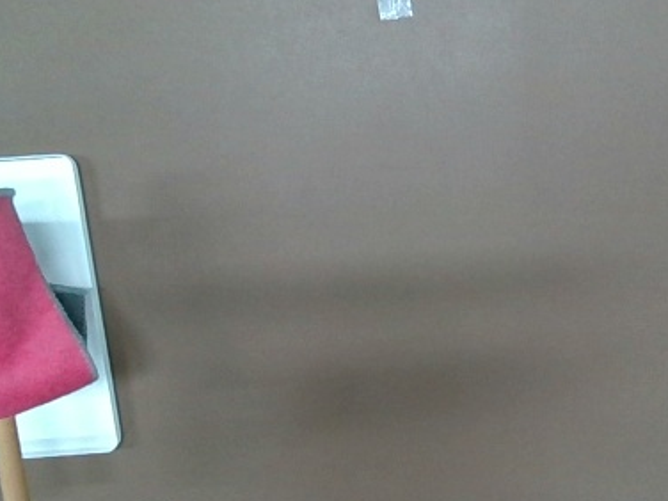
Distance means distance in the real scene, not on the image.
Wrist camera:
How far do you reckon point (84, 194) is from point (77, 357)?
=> 5.2 inches
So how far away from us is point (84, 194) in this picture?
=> 22.0 inches
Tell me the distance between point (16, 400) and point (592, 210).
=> 17.0 inches
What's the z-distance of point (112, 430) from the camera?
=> 23.2 inches
